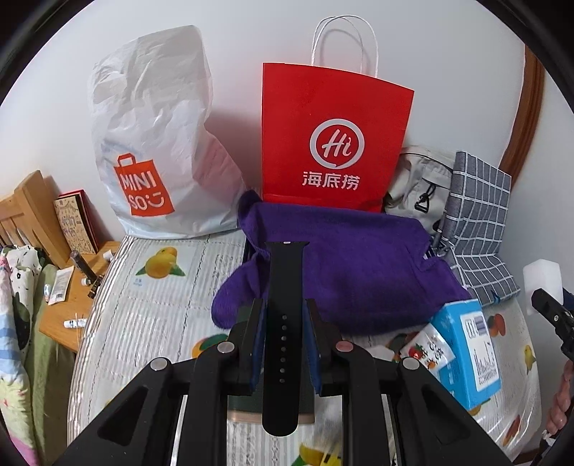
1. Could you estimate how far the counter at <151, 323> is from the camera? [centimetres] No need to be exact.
25 centimetres.
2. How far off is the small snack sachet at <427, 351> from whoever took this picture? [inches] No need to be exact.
Maybe 9 inches.
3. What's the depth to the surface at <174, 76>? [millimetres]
160 millimetres.
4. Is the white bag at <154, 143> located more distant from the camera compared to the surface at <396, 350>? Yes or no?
no
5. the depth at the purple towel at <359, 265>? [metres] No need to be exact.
Maybe 0.34 metres.
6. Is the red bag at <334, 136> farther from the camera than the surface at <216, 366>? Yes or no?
yes
